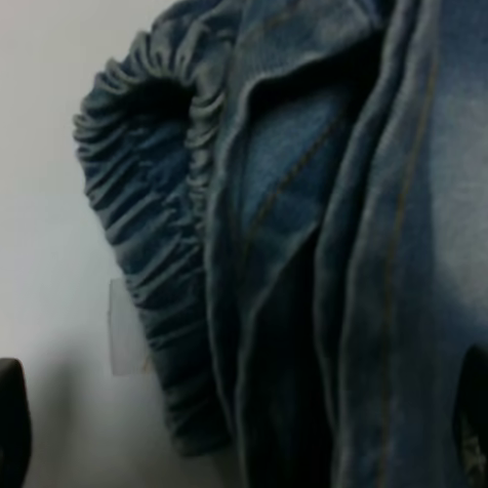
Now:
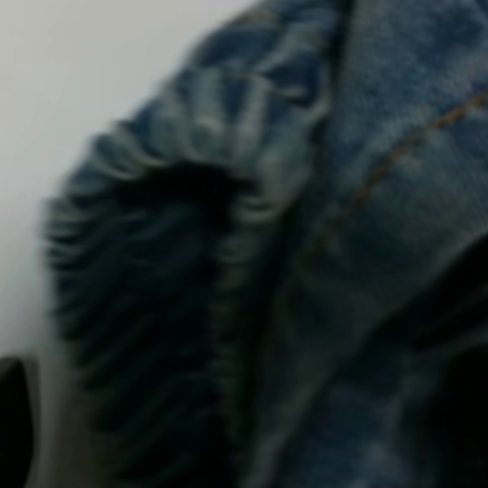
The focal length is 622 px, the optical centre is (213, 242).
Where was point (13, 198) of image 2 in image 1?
[58, 131]
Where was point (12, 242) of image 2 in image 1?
[59, 160]
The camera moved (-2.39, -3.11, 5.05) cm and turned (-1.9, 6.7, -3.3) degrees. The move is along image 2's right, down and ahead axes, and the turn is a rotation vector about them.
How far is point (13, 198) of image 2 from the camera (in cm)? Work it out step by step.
Match in image 1: (58, 131)
Lens distortion: small
Without the rotation = (58, 131) rotated by (1.9, -6.7, 3.3) degrees = (-16, 94)
Parallax in y = 94 - 198 = -104 px
Pixels from centre = 94 - 242 = -148 px
Depth = (focal length × move down - pixels from centre × move ahead) / parallax = (622 × (-3.11) - (-148) × 5.05) / (-104) = (-1934.42 - (-747.4)) / (-104) = -1187.02 / (-104) = 11.4 cm
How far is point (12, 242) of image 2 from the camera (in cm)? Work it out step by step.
Match in image 1: (59, 160)
Lens distortion: small
Without the rotation = (59, 160) rotated by (1.9, -6.7, 3.3) degrees = (-16, 124)
Parallax in y = 124 - 242 = -118 px
Pixels from centre = 124 - 242 = -118 px
Depth = (focal length × move down - pixels from centre × move ahead) / parallax = (622 × (-3.11) - (-118) × 5.05) / (-118) = (-1934.42 - (-595.9)) / (-118) = -1338.52 / (-118) = 11.3 cm
